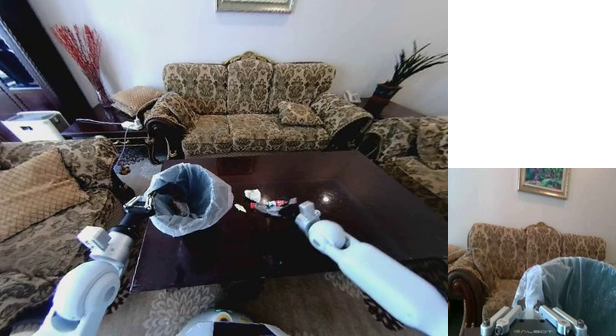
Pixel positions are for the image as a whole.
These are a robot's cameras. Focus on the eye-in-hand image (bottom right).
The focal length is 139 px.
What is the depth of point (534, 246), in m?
1.866
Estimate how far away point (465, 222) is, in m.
1.910
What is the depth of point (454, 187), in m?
1.835
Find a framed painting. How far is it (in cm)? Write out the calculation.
Pixel: (545, 172)
Edge pixels: (518, 173), (569, 176)
Apparent size = √((569 - 518)² + (176 - 173)²) = 51 px
True size ≈ 79.5 cm
Depth = focal length · true size / apparent size = 139 · 79.5 / 51 = 216.7 cm
